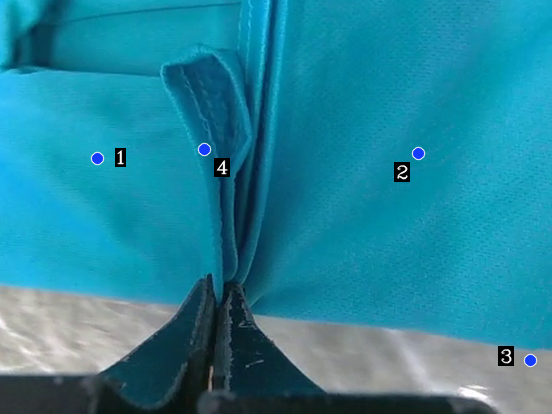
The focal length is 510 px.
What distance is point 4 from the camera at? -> 158 mm.
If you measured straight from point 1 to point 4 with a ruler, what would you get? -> 56 mm.
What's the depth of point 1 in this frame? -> 191 mm.
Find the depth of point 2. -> 177 mm.
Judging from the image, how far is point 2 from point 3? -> 90 mm.
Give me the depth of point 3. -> 191 mm.
